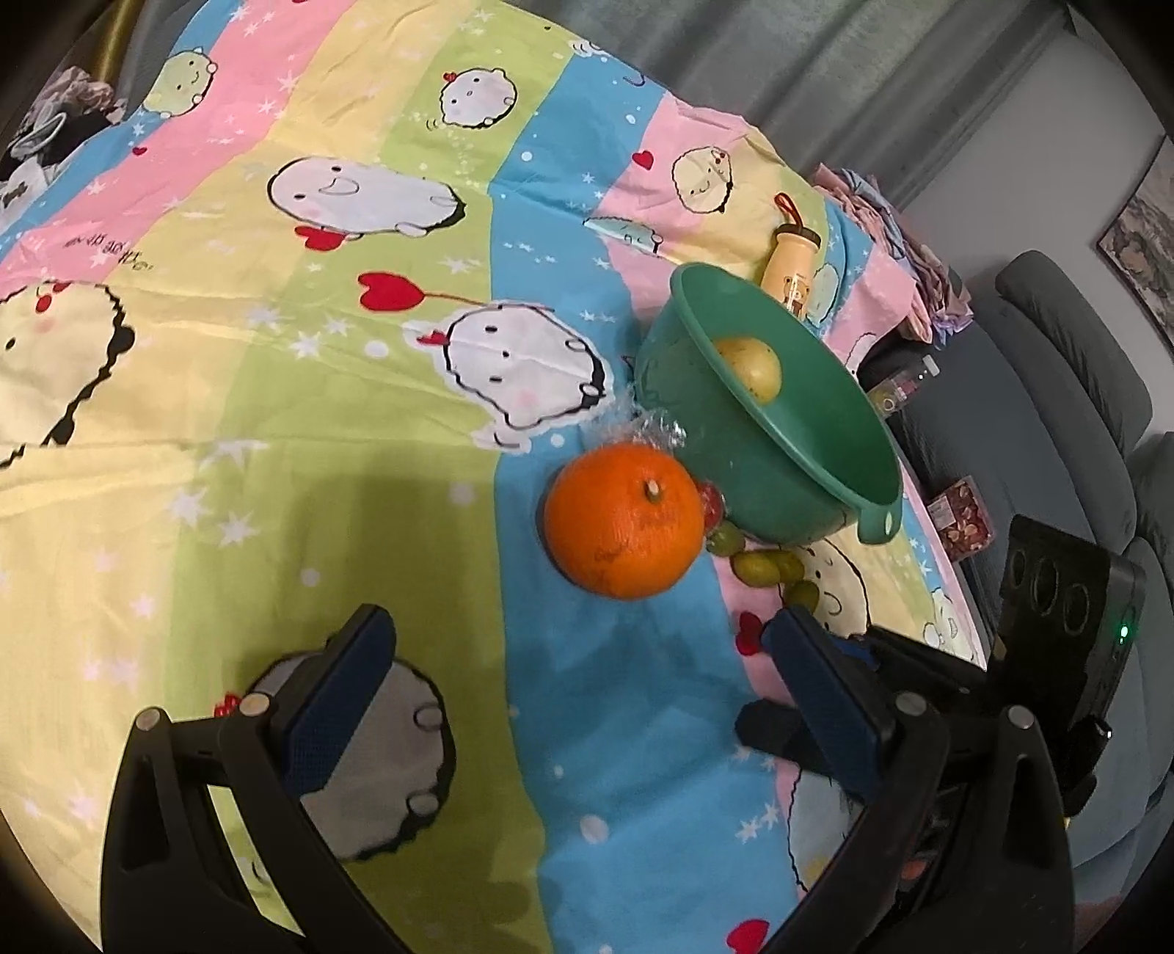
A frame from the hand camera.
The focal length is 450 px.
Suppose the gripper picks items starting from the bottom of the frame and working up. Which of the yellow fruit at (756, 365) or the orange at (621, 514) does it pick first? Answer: the orange
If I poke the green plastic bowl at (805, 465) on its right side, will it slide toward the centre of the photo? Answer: yes
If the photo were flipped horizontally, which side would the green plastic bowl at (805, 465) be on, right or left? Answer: left
